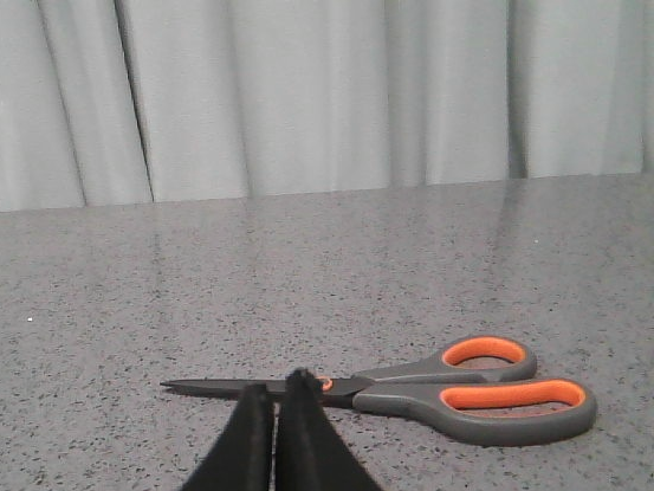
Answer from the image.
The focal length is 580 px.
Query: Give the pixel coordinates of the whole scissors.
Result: (418, 392)
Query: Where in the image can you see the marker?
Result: not in frame
